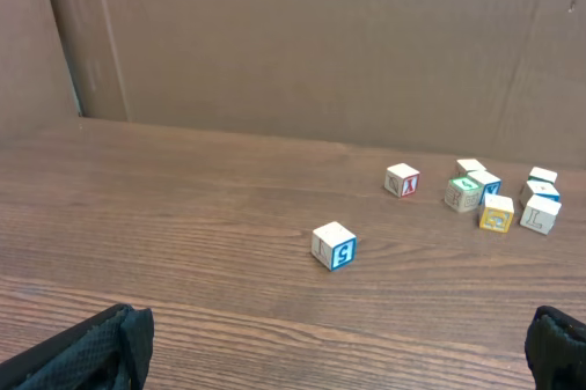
**Question:** Pulling the cream cube located at (402,176) to centre it in the picture: is the leading edge its right or left side?
**Answer:** left

**Question:** Which way in the image should the cream cube located at (402,176) be dragged so it ends up nearer the yellow cube located at (498,206), left or right?
**Answer:** right

**Question:** Does the yellow cube located at (498,206) sit sideways between the smooth butterfly cube located at (332,240) and the image's left edge?
**Answer:** no

